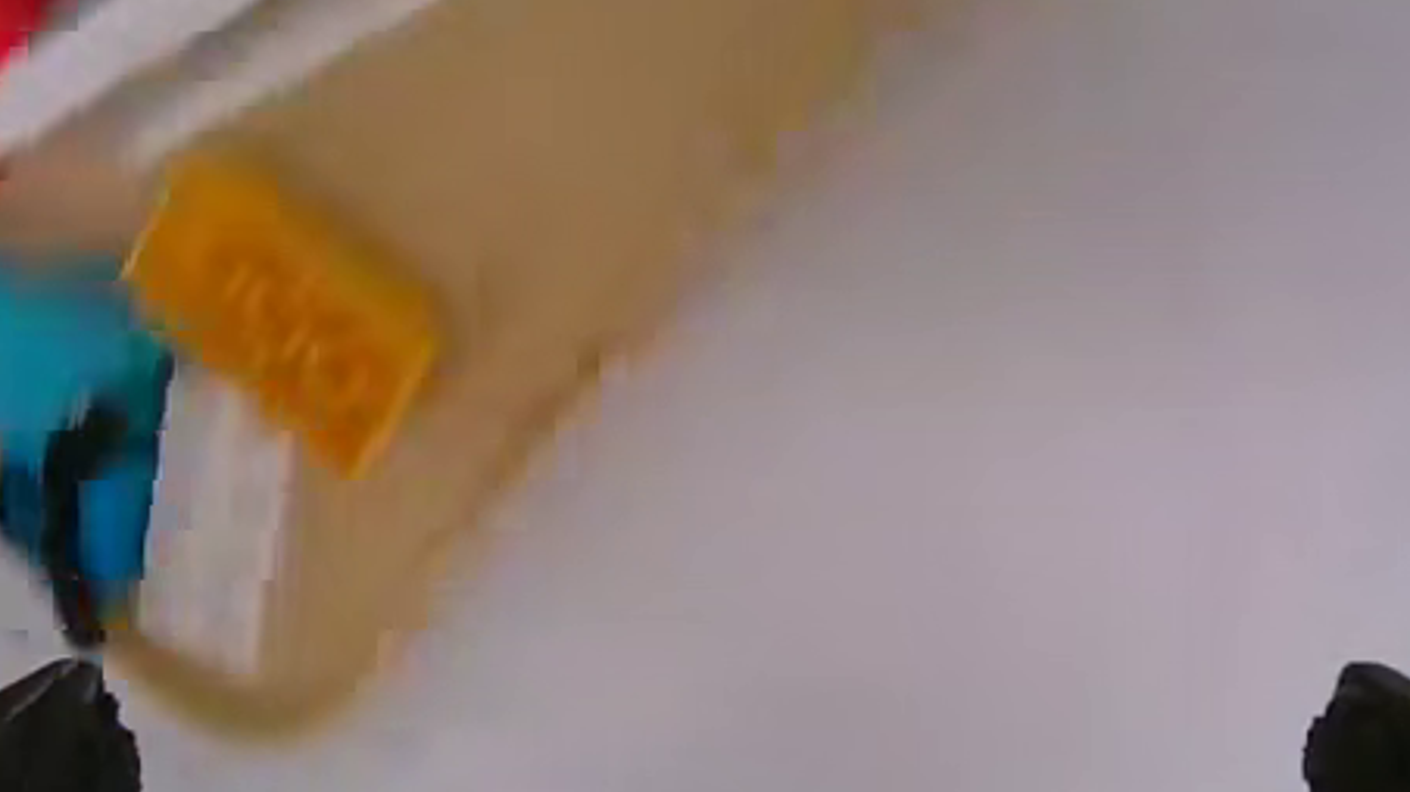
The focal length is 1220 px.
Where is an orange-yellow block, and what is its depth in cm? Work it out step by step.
Position in the image: (285, 307)
Endpoints: (157, 199), (414, 408)
Span in pixels = √((414 − 157)² + (408 − 199)²) = 331 px
Physical span ≈ 6.9 cm
Distance = focal length × physical span / span in pixels = 1220 × 6.9 / 331 = 25.4 cm
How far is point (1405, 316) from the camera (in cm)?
20.8
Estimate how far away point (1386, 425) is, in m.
0.211
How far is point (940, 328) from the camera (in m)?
0.230
